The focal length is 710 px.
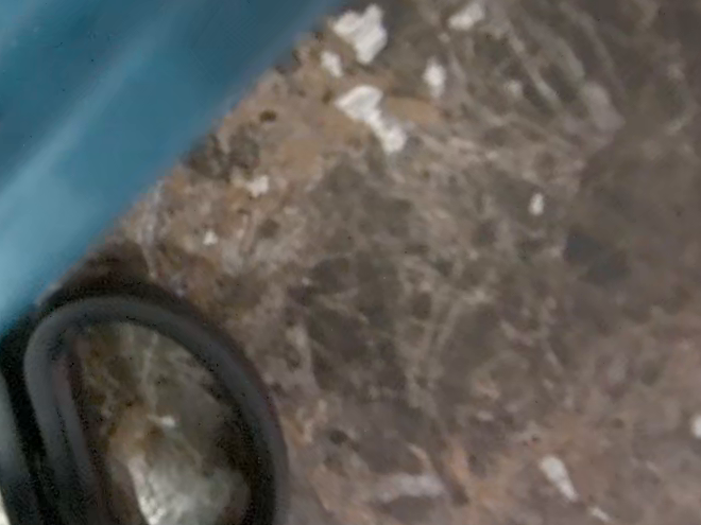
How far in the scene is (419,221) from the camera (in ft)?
0.37

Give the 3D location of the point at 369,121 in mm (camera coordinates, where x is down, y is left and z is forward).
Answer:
(-19, -2, 107)

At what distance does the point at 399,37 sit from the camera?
4.11 inches

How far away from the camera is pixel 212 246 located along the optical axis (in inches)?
4.16

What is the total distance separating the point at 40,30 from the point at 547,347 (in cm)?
8.4

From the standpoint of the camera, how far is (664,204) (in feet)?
0.40

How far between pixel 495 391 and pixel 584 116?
0.128 feet

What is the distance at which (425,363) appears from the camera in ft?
0.39

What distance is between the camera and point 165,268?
105 mm

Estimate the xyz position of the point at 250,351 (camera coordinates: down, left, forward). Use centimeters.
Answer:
(1.3, 1.5, 11.2)

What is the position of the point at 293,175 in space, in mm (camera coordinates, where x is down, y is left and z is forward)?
(-12, 8, 106)

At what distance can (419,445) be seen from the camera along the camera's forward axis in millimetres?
123

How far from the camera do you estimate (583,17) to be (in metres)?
0.11

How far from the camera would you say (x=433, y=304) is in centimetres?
11.7

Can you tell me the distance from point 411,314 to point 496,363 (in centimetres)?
1.4

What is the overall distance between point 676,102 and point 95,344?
8.6cm
